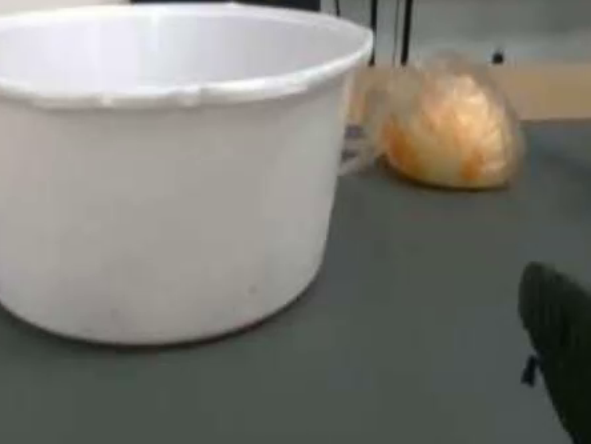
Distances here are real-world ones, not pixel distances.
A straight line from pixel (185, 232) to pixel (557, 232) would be 0.244 meters long.
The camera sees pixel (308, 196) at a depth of 0.307 meters.
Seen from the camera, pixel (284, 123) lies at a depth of 0.272 meters.
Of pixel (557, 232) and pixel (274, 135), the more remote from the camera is pixel (557, 232).
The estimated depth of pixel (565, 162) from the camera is 0.522 meters.
